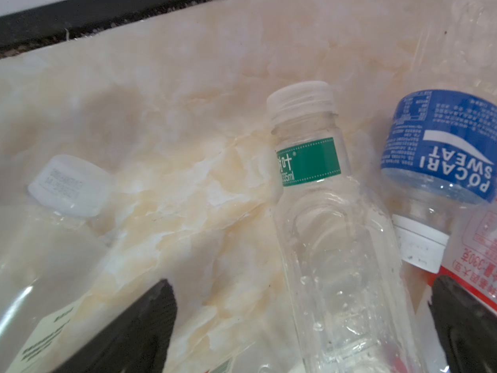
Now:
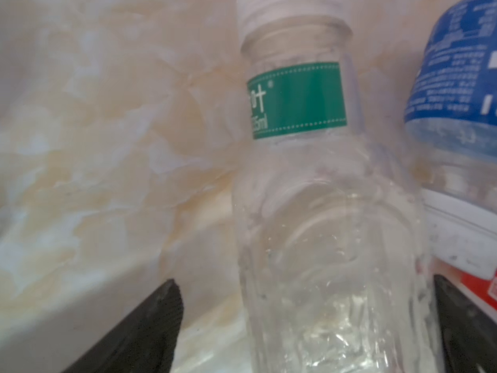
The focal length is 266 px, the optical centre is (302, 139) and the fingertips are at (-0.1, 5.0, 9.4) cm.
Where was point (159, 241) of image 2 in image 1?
[213, 253]
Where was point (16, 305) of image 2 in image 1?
[116, 298]
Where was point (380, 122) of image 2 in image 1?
[365, 168]
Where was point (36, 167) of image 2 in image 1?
[135, 202]
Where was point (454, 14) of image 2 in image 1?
[406, 102]
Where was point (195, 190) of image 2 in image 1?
[238, 217]
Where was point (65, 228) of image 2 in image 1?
[151, 244]
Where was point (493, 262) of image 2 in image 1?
[436, 261]
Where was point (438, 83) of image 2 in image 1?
[397, 146]
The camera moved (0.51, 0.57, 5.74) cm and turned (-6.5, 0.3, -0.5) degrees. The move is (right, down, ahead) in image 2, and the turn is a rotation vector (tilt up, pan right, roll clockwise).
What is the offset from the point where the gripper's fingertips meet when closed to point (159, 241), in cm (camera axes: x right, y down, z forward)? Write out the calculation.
Match in image 1: (213, 253)
Lens distortion: small
With the camera's turn undone = (213, 253) rotated by (6.5, -0.3, 0.5) degrees = (214, 218)
Disparity in x = 214 - 159 = 55 px
Pixels from centre = 214 - 302 = -88 px
Depth = (focal length × move right - pixels from centre × move ahead) / disparity = (266 × 0.51 - (-88) × 5.74) / 55 = (135.66 - (-505.12)) / 55 = 640.78 / 55 = 11.7 cm
Right of the camera ≈ -6.3 cm
Down from the camera ≈ 4.2 cm
Offset = (right, down, depth) - fingertips = (-6.3, 4.2, 11.7) - (-0.1, 5.0, 9.4) = (-6.2, -0.8, 2.3) cm
Is that point where the fingertips would close? no
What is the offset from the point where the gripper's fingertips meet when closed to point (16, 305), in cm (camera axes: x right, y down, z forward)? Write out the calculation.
Match in image 1: (116, 298)
Lens distortion: small
With the camera's turn undone = (116, 298) rotated by (6.5, -0.3, 0.5) degrees = (124, 258)
Disparity in x = 124 - 16 = 108 px
Pixels from centre = 124 - 302 = -178 px
Depth = (focal length × move right - pixels from centre × move ahead) / disparity = (266 × 0.51 - (-178) × 5.74) / 108 = (135.66 - (-1021.72)) / 108 = 1157.38 / 108 = 10.7 cm
Right of the camera ≈ -11.5 cm
Down from the camera ≈ 6.3 cm
Offset = (right, down, depth) - fingertips = (-11.5, 6.3, 10.7) - (-0.1, 5.0, 9.4) = (-11.4, 1.3, 1.3) cm
Is that point where the fingertips would close? no
